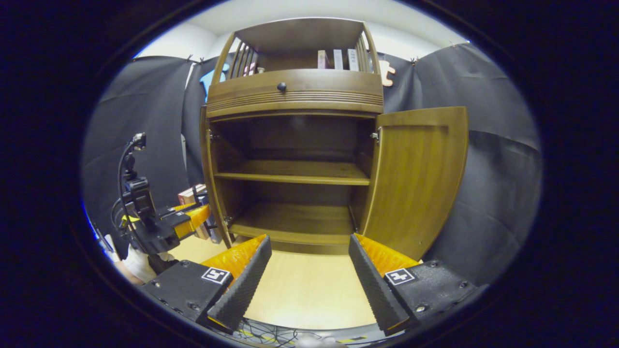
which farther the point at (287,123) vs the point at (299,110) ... the point at (287,123)
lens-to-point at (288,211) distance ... 0.789m
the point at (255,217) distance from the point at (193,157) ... 0.726m
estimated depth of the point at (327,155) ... 0.813m
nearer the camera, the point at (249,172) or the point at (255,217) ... the point at (249,172)
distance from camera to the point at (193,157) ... 0.890m
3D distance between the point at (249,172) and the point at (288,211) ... 0.359m
